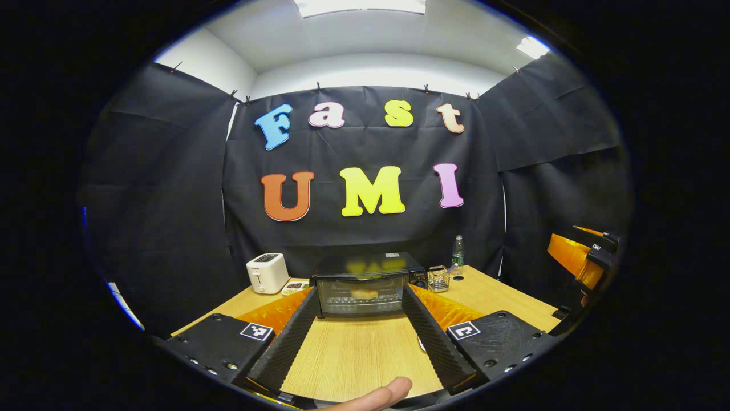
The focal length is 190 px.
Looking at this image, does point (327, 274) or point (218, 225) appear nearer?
point (327, 274)

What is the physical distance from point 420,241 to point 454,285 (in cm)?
37.4

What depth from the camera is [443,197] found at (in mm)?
966

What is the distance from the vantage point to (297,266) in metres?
0.940

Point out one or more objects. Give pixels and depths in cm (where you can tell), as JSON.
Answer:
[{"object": "black electric oven", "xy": [363, 283], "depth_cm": 45.6}, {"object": "small snack dish", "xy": [293, 285], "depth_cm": 71.7}, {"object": "wooden table", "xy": [353, 354]}, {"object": "white toaster", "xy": [267, 272], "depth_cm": 62.4}, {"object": "wire basket", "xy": [438, 278]}, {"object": "bottle", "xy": [457, 251], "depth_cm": 74.5}]

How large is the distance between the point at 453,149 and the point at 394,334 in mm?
1108

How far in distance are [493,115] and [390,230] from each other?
47.02 inches

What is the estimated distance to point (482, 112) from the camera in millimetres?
968

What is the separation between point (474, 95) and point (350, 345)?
75.52 inches

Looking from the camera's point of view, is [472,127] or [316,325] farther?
[472,127]

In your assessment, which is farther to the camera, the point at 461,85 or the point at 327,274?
the point at 461,85

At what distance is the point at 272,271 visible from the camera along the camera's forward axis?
652 millimetres

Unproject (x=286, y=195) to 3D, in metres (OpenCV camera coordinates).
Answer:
(-0.426, -0.091, 0.954)

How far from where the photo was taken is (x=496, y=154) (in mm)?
959

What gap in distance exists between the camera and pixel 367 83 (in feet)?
3.317

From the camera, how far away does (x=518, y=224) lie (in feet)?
2.688

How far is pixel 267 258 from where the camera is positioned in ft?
2.298

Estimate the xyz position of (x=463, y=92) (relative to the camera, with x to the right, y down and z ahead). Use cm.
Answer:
(83.1, -109.8, 101.6)
